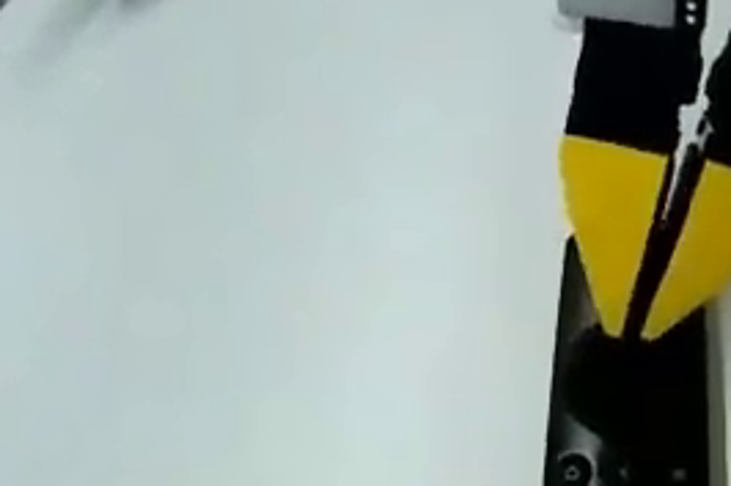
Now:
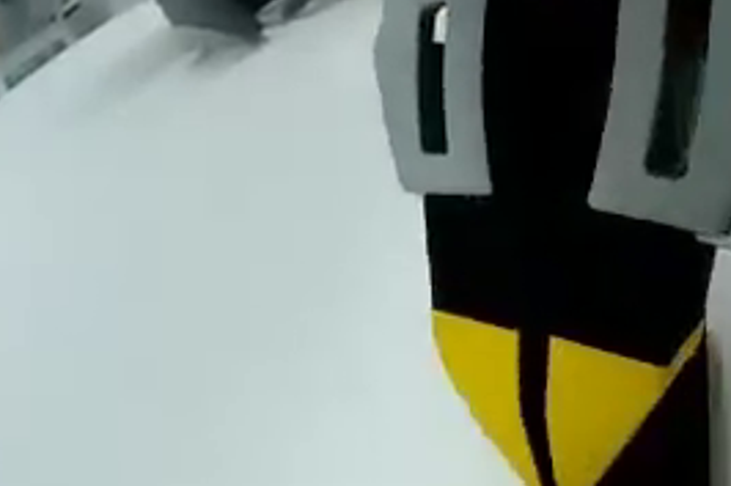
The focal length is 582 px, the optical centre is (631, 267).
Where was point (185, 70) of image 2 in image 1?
[118, 10]
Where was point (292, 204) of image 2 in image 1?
[236, 159]
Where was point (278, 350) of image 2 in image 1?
[244, 342]
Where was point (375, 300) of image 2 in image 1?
[335, 269]
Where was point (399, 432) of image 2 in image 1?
[382, 426]
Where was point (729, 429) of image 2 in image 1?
[729, 395]
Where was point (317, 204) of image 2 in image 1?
[261, 155]
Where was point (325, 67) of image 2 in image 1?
out of view
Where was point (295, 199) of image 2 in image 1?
[238, 152]
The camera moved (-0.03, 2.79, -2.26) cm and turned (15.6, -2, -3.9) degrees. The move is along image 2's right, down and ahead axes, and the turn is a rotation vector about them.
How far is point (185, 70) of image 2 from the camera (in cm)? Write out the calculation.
Match in image 1: (118, 10)
Lens distortion: too large to triangulate
Estimated depth ≈ 37.5 cm
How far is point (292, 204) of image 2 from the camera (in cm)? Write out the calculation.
Match in image 1: (236, 159)
Lens distortion: too large to triangulate
Estimated depth ≈ 22.6 cm
